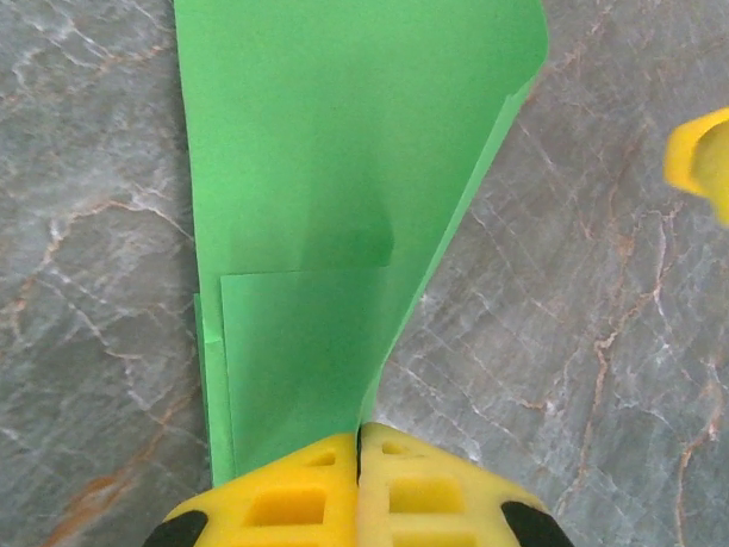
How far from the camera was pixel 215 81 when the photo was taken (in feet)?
0.348

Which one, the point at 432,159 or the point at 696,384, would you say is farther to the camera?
the point at 696,384

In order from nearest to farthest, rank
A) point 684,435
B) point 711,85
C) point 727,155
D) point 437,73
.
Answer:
point 727,155
point 437,73
point 684,435
point 711,85

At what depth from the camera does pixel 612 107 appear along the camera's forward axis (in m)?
0.199

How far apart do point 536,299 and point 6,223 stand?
14.2 cm

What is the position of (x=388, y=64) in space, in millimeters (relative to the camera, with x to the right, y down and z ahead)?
(7, -61, 137)

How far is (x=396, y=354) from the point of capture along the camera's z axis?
123mm

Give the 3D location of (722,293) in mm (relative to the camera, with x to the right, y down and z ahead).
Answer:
(173, 10, 225)

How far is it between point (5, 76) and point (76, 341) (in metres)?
0.052

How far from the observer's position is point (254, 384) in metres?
0.101

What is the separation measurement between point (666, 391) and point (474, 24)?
0.159 metres

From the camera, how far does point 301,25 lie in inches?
4.80

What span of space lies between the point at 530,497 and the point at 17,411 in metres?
0.086

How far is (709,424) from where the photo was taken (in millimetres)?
200

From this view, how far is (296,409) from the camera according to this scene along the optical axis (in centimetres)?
10.5

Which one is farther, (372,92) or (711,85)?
(711,85)

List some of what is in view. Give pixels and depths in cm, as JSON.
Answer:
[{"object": "folded green paper", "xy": [344, 169], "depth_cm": 12.3}]

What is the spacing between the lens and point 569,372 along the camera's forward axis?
0.158 meters
